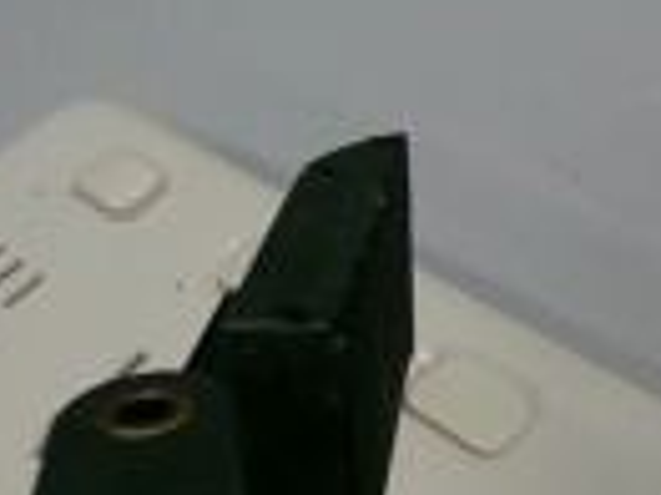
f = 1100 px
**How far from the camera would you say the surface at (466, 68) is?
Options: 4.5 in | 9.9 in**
9.9 in

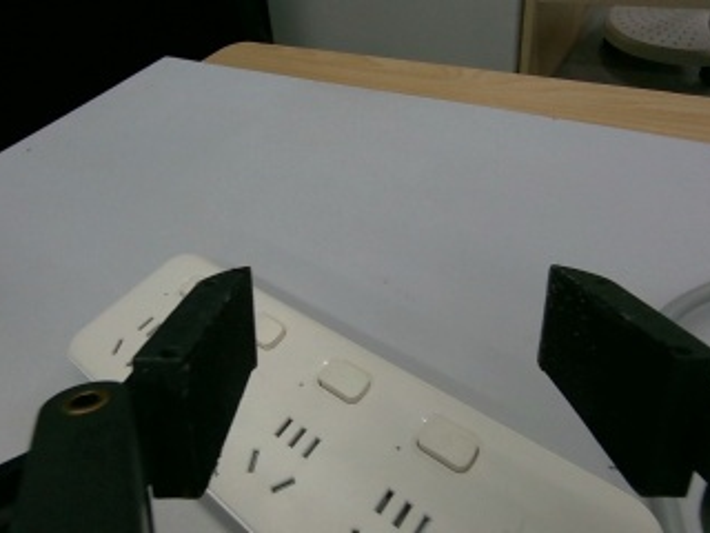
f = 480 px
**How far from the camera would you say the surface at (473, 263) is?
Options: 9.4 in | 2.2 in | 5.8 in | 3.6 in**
9.4 in

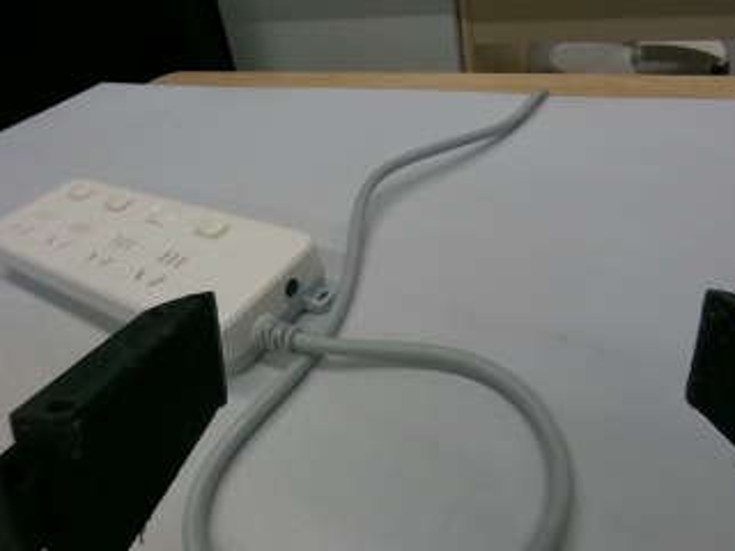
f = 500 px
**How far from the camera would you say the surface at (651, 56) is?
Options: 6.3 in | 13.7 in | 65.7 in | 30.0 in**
65.7 in

